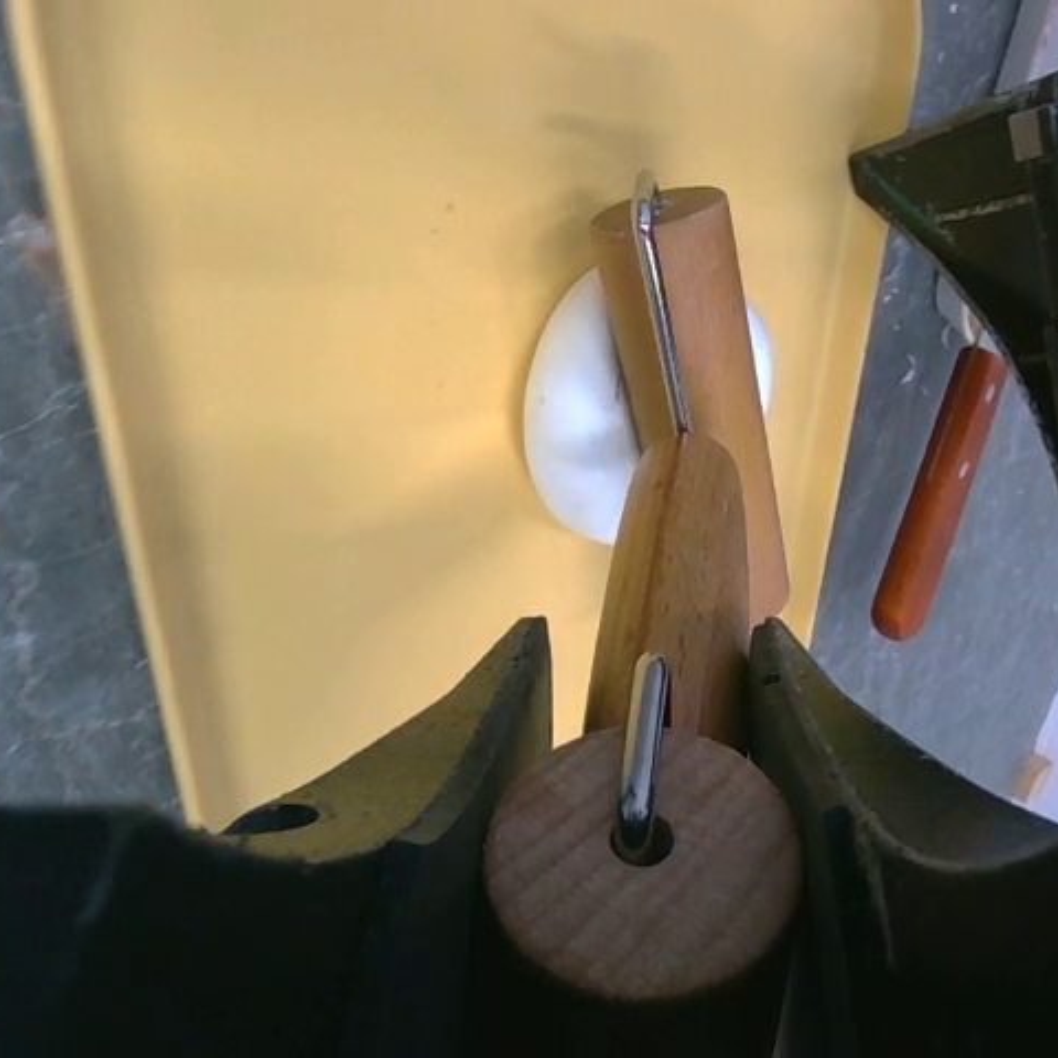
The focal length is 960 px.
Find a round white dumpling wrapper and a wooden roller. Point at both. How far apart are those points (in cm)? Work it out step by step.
Round white dumpling wrapper: at (578, 417), depth: about 22.4 cm
Wooden roller: at (695, 236), depth: about 19.4 cm
Difference in the image plane: about 4.2 cm
Depth difference = 22.4 - 19.4 = 3.0 cm
Distance = sqrt(difference in the image plane^2 + depth difference^2) = sqrt(4.2^2 + 3.0^2) = 5.2 cm
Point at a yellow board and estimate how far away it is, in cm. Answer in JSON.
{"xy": [338, 166], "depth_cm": 17.6}
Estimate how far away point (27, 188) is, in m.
0.15
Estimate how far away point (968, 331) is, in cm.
34.9
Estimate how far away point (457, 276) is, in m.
0.20
